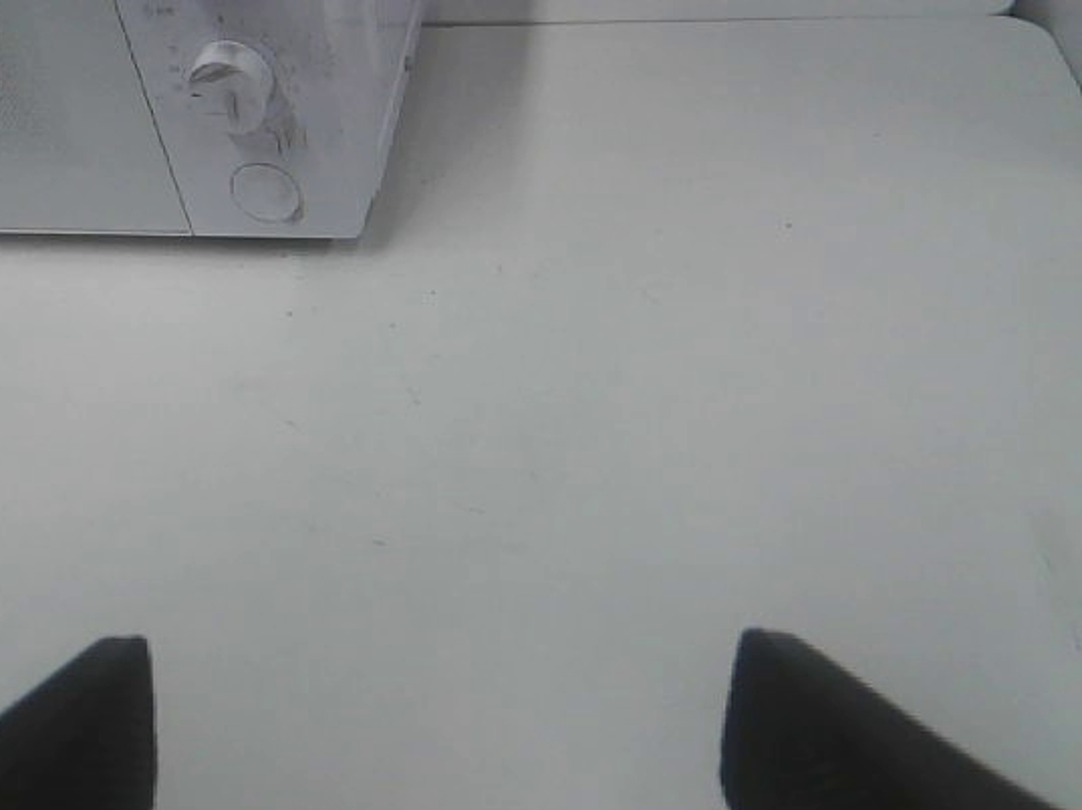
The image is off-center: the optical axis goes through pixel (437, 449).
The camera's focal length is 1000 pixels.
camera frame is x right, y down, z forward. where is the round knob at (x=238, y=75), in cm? [-8.7, -16.1, 44.2]
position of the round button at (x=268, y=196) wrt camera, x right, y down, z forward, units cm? [-8.6, -12.6, 51.3]
